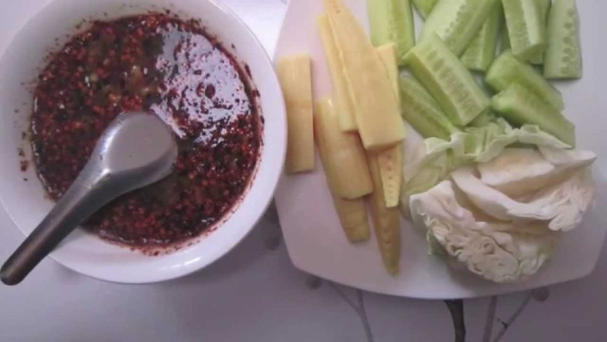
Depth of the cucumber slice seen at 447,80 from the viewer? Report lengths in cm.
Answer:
Approx. 60 cm.
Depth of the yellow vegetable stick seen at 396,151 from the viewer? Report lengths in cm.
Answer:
Approx. 60 cm.
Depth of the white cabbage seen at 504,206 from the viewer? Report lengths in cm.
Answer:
Approx. 58 cm.
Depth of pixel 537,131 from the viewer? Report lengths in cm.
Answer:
Approx. 59 cm.
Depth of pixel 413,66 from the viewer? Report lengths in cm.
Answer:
Approx. 61 cm.
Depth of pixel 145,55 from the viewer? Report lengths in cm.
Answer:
Approx. 57 cm.
